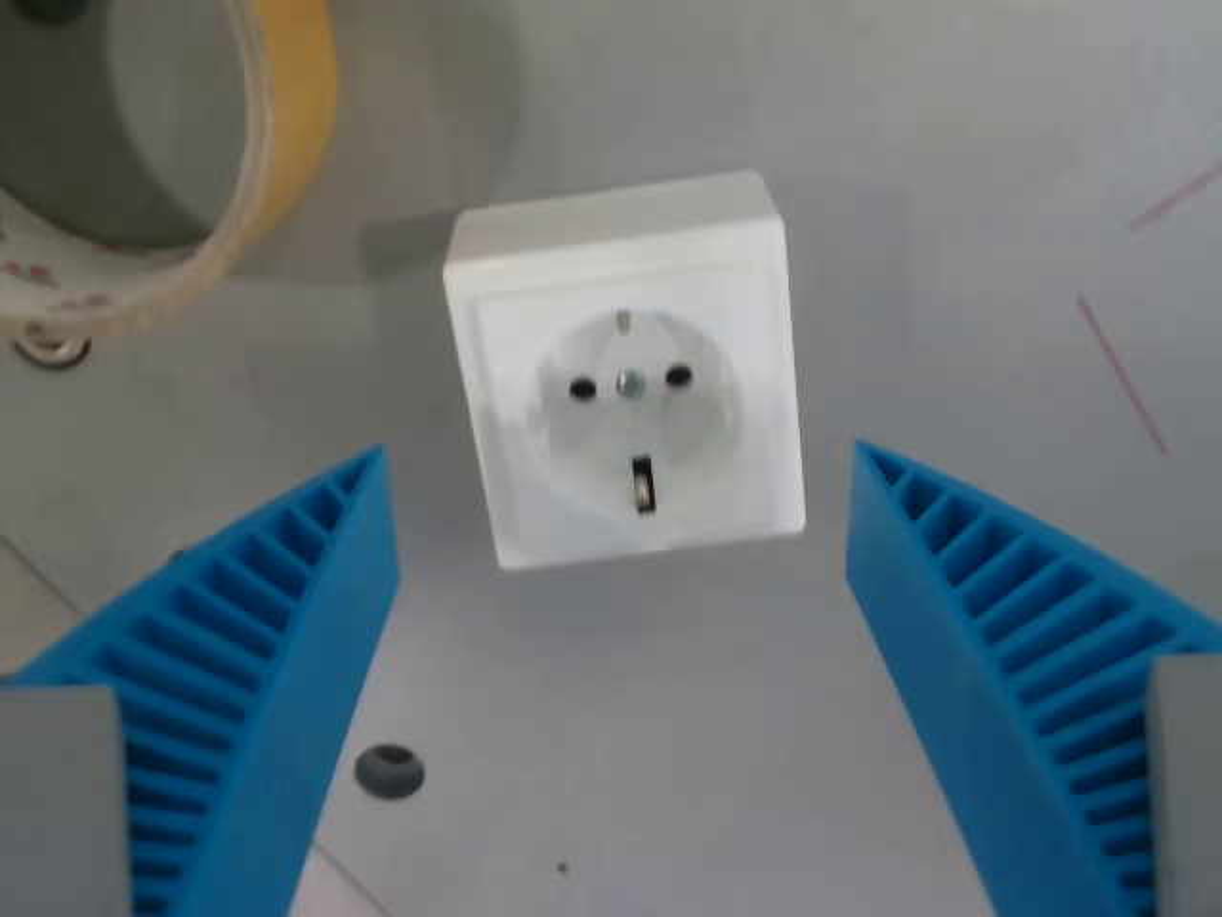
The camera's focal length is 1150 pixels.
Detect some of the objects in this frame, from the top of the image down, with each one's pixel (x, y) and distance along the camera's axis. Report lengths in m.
yellow tape roll: [56, 283]; 0.218 m
white power socket: [627, 358]; 0.224 m

